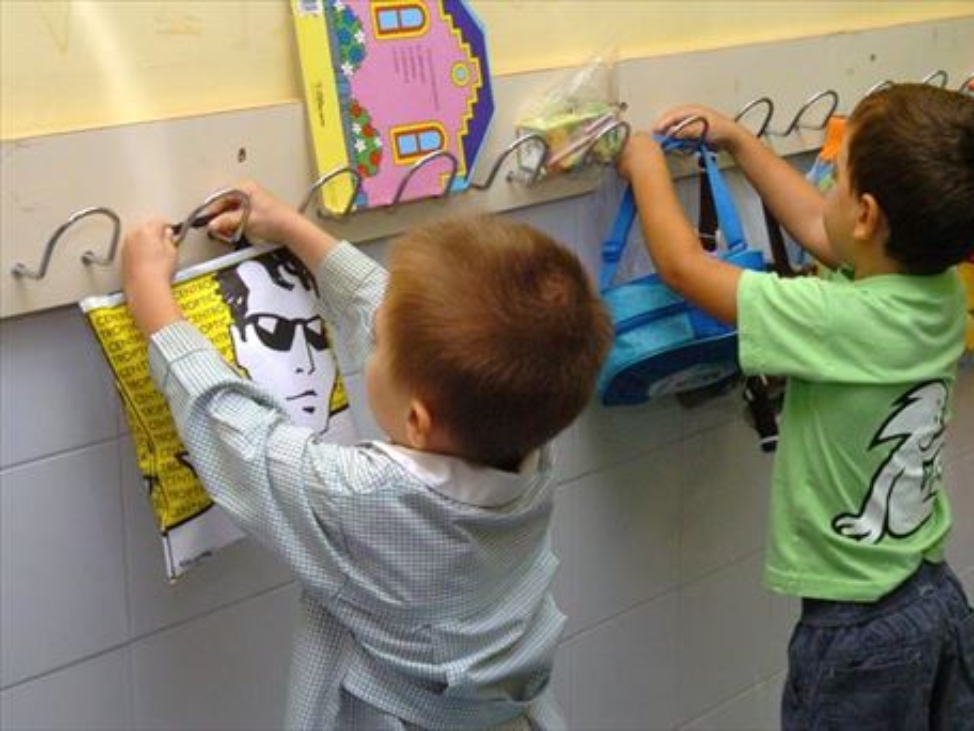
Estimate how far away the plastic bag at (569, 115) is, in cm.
164.3
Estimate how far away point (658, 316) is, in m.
1.68
